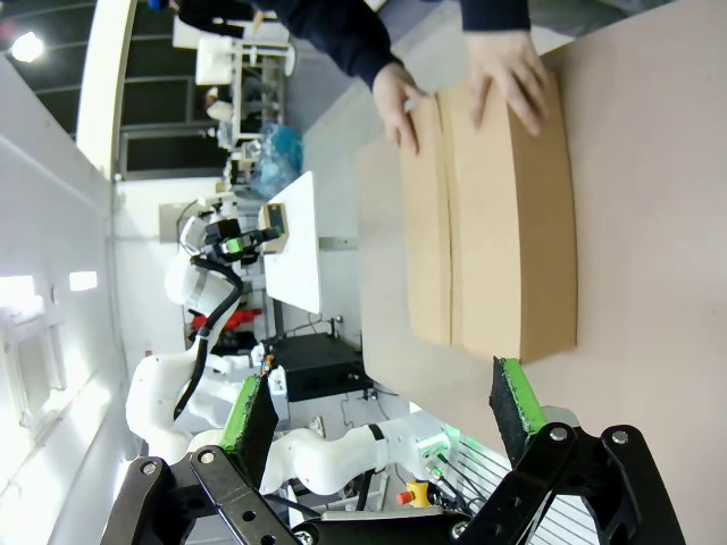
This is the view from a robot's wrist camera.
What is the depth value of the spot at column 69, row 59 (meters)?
4.425 m
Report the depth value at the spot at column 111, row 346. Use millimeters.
4400 mm
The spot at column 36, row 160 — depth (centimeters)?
238.5 cm
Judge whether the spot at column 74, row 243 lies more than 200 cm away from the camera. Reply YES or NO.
YES
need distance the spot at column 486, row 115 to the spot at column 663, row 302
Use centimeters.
29.1 cm
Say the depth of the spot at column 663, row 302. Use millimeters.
357 mm
